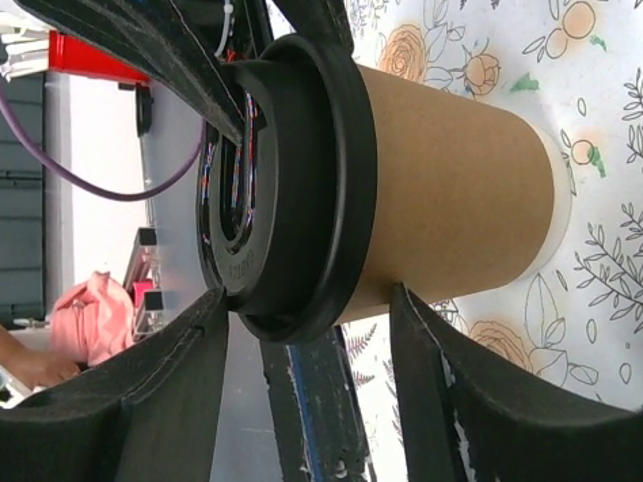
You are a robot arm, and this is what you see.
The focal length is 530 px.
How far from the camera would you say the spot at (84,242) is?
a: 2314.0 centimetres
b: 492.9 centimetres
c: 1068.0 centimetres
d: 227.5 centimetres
d
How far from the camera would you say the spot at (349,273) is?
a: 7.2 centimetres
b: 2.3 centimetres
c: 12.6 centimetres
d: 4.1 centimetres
c
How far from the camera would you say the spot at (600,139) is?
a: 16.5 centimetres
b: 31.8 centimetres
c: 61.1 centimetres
a
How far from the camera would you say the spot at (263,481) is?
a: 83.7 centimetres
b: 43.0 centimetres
b
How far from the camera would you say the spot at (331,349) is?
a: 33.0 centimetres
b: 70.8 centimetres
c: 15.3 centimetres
a
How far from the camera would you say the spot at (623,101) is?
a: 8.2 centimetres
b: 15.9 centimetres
b
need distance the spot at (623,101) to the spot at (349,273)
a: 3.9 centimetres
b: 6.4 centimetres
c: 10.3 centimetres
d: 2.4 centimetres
c
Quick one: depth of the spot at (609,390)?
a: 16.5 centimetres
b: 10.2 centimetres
a
